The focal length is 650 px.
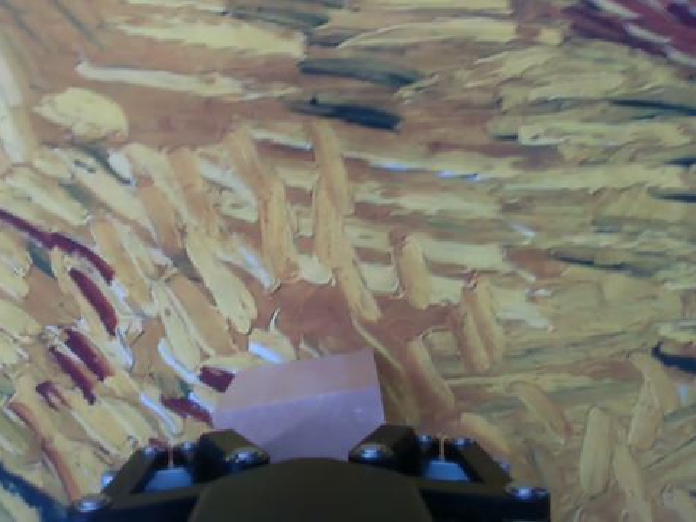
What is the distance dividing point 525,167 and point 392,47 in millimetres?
78

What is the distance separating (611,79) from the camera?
29.0 centimetres

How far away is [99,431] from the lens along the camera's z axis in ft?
0.940

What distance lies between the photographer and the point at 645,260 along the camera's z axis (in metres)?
0.295

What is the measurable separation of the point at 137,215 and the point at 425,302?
133 mm

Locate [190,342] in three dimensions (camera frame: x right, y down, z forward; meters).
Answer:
(-0.069, 0.036, 0.287)

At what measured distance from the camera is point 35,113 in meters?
0.278

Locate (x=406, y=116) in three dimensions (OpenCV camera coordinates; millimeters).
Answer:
(26, -63, 286)

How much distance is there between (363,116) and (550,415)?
156 millimetres

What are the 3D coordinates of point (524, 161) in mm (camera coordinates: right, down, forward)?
(77, -44, 290)

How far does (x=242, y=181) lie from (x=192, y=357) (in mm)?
80

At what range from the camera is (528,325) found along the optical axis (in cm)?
29.4

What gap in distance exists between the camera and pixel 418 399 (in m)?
0.294

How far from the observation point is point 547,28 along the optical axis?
0.288 metres

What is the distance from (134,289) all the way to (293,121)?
0.102 meters

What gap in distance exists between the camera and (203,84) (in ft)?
0.922

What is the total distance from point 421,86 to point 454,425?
15.0 centimetres

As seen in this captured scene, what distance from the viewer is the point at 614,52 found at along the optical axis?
29.0 cm
